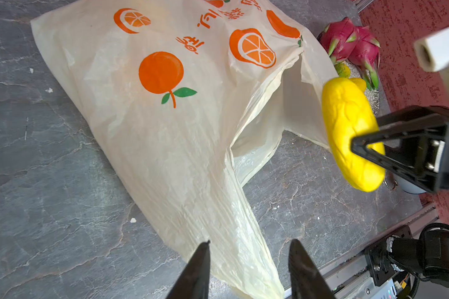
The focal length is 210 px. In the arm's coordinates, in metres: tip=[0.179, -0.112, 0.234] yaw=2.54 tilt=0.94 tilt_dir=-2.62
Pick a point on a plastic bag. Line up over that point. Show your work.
Plastic bag: at (167, 58)
Going straight down, the gripper lands at: (196, 236)
Gap right in the image: about -0.037 m
Gap up in the image: about 0.143 m
Image right, in the arm's axes = (cos(yaw), sin(yaw)) = (cos(2.54), sin(2.54)) = (-0.824, 0.566)
Image up, in the arm's axes = (-sin(yaw), cos(yaw)) = (-0.566, -0.824)
Move = gap right * image right + gap up * image up = -0.037 * (-0.824, 0.566) + 0.143 * (-0.566, -0.824) = (-0.050, -0.139) m
Target = tip + move = (0.179, -0.112) + (-0.050, -0.139) = (0.129, -0.251) m
Length of the move = sqrt((-0.050)^2 + (-0.139)^2) = 0.148 m
Lined up to begin with (within 0.02 m)? 0.148 >= 0.02, so no
